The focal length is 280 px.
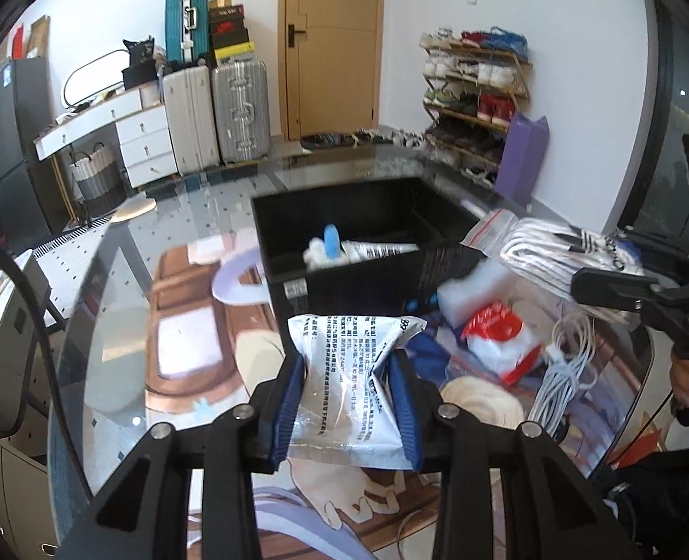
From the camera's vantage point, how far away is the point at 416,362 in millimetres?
198

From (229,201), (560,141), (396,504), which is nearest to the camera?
(396,504)

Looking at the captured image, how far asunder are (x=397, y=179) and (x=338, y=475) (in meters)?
0.26

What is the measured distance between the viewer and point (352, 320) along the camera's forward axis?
12.6 cm

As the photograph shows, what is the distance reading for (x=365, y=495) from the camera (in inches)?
5.01

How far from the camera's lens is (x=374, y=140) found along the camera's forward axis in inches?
72.94

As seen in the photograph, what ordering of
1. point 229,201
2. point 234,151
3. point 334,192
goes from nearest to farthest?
point 334,192
point 229,201
point 234,151

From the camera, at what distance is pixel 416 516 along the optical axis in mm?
115

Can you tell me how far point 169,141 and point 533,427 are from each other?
195.5 centimetres

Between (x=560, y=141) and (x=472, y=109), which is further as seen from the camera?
(x=472, y=109)

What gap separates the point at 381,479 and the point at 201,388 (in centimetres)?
13.5

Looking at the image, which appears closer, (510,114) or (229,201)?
(229,201)

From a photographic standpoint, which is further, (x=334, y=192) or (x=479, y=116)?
(x=479, y=116)

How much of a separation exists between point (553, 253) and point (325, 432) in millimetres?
137

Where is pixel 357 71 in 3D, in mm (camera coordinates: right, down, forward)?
(105, -1823, 1978)

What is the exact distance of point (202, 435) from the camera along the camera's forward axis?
0.226 feet

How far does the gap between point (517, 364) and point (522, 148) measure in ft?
4.48

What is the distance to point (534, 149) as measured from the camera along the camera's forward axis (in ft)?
3.57

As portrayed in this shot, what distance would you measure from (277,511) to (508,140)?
5.089 ft

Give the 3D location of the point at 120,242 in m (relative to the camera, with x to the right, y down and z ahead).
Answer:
(-0.333, -0.057, 0.322)

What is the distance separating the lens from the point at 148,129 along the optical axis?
4.050 feet

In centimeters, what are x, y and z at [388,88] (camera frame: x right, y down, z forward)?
(39.0, -170.6, 208.3)

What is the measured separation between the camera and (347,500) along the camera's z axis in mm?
124
